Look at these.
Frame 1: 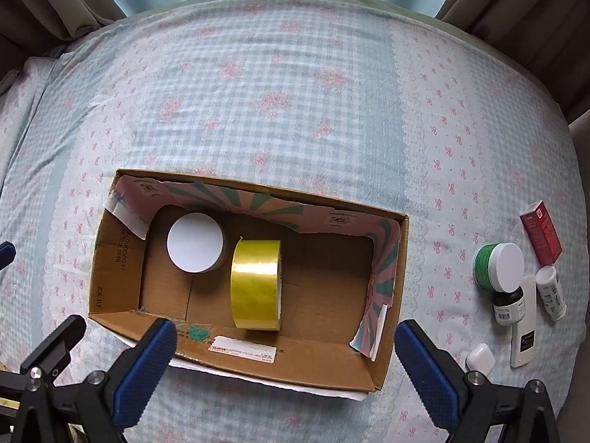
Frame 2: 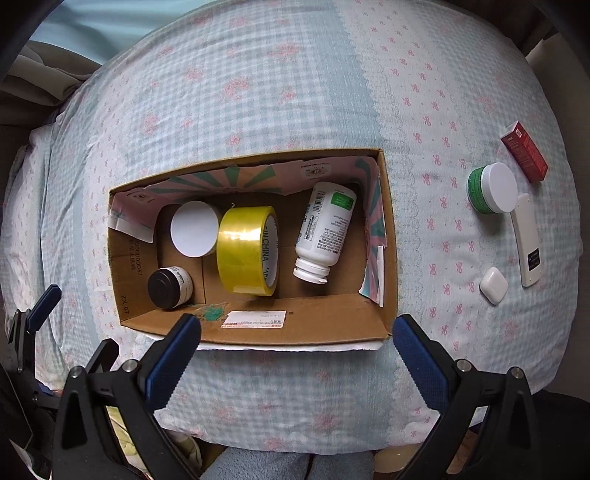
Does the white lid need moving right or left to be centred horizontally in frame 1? Right
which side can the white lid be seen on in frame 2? Left
